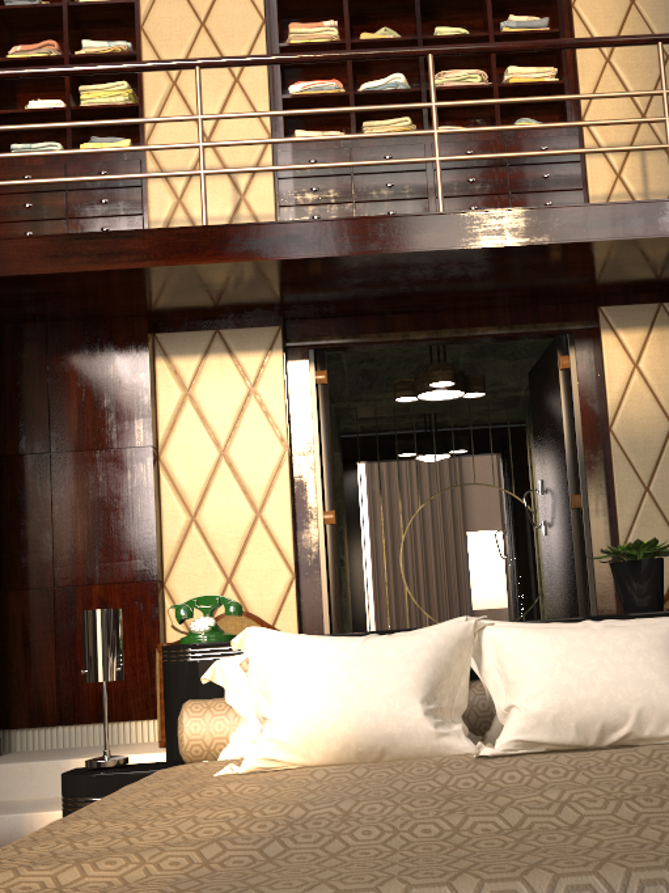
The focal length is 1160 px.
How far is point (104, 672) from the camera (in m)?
2.86
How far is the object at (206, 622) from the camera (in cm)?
318.2
